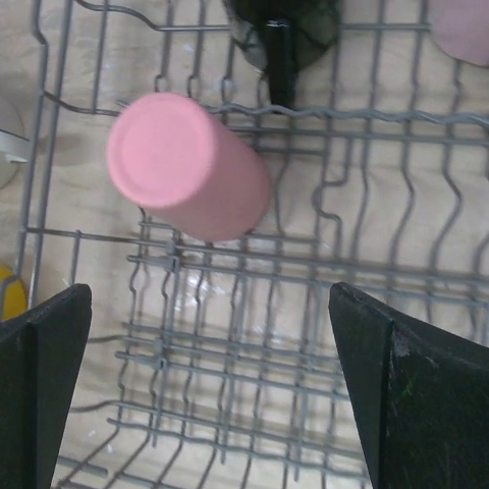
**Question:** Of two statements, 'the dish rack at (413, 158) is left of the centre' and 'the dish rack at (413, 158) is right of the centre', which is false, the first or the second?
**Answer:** the first

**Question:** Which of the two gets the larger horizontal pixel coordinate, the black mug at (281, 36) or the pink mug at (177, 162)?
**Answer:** the black mug

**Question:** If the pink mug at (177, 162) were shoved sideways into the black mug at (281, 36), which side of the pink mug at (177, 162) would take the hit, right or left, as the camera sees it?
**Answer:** right

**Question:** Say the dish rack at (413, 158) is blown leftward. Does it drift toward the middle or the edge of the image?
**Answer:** the middle

